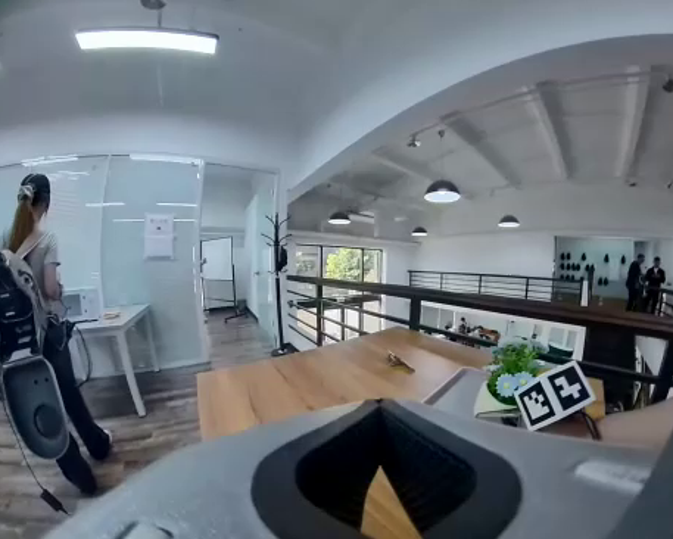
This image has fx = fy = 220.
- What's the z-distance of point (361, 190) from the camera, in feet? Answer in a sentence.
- I'd say 20.4 feet.
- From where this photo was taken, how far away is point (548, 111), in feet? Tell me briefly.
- Estimated at 7.1 feet.
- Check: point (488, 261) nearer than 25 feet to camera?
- Yes.
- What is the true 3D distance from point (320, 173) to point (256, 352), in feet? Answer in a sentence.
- I get 8.5 feet.
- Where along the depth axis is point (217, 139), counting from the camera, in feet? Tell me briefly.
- Approximately 8.7 feet.
